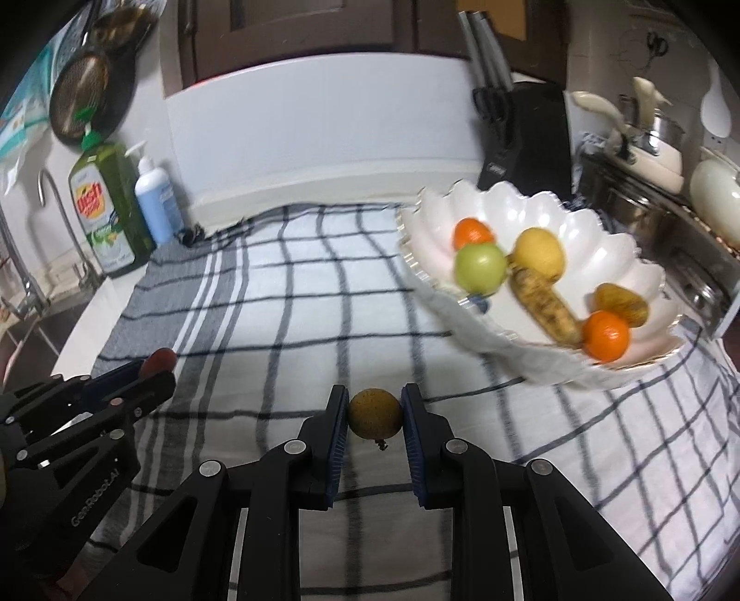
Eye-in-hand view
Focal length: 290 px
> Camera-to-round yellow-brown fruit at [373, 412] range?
Somewhere near 0.103m.
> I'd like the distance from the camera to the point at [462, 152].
Depth: 0.422m.
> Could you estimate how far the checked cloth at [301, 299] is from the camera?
The camera is 0.264m from the checked cloth at [301, 299].
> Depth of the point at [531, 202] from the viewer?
Approximately 0.302m.
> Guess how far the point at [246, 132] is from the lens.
Maybe 0.342m.
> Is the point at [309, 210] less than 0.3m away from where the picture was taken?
no
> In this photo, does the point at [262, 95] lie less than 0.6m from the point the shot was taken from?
yes
